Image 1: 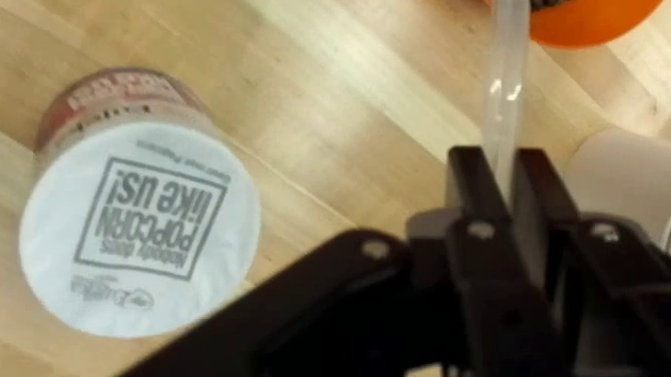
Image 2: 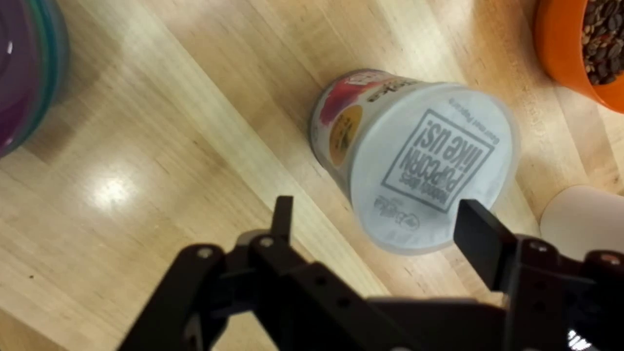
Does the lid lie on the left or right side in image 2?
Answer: Right
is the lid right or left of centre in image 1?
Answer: Left
